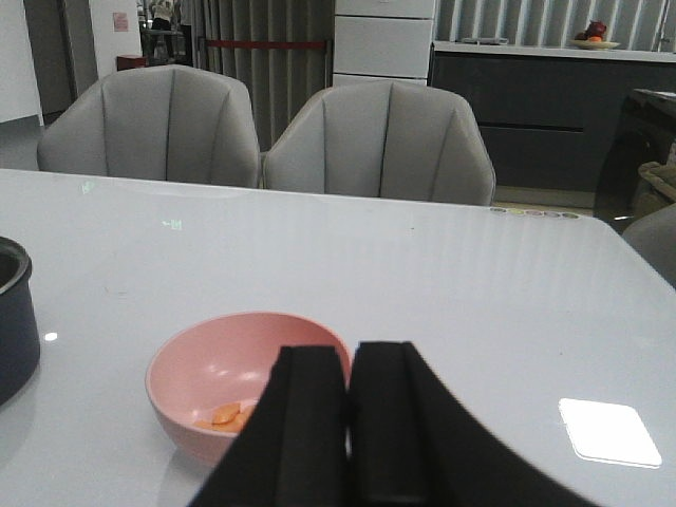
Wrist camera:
What distance is the point at (620, 119) from the camera at, in metres?
About 2.110 meters.
Can you see a pink bowl? True or false?
True.
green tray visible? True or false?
False.
